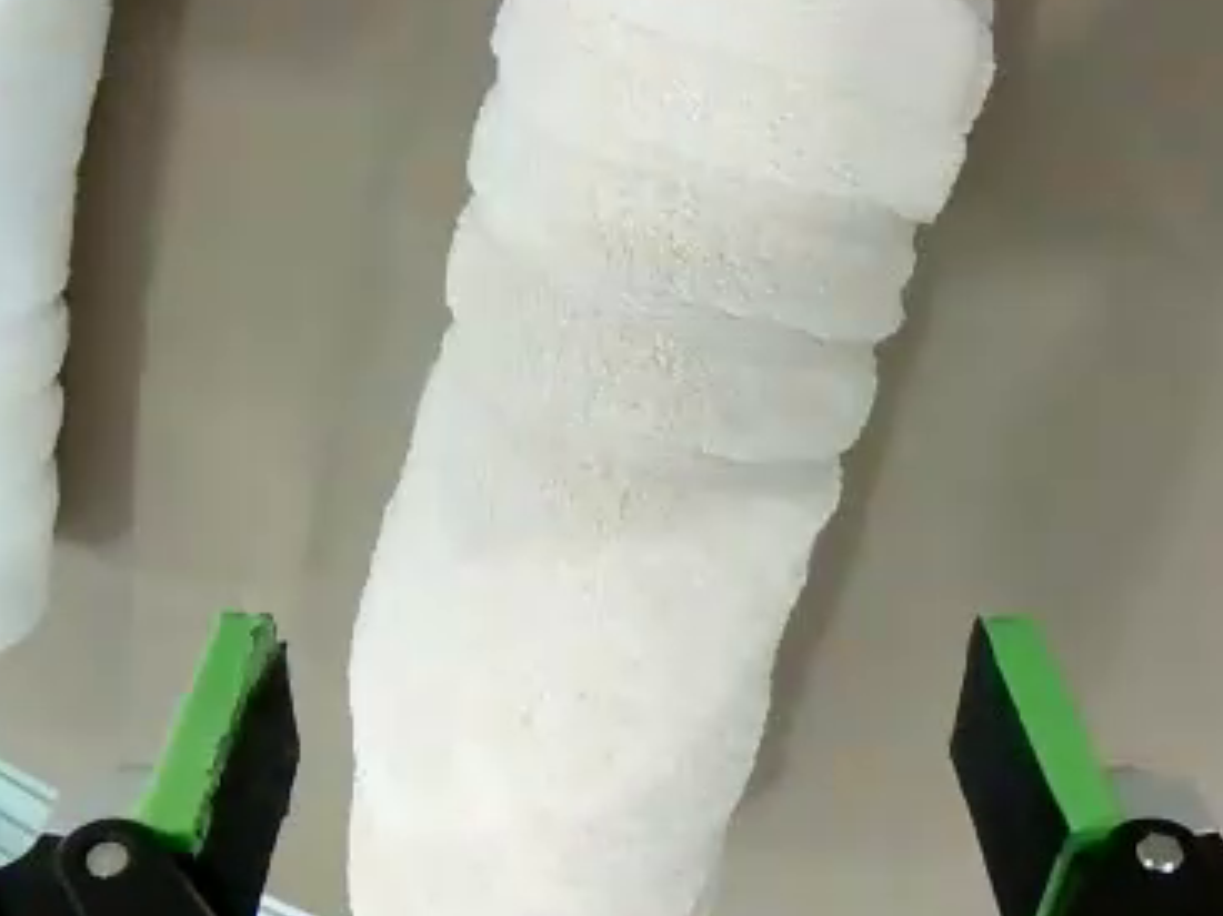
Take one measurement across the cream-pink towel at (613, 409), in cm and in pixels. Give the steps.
True span ~ 6.4 cm
Edges: (438, 356), (840, 478)
Span in pixels = sqrt((840 - 438)**2 + (478 - 356)**2) = 420 px
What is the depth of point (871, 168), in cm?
15.7
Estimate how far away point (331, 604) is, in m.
0.271
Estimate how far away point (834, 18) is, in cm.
14.8
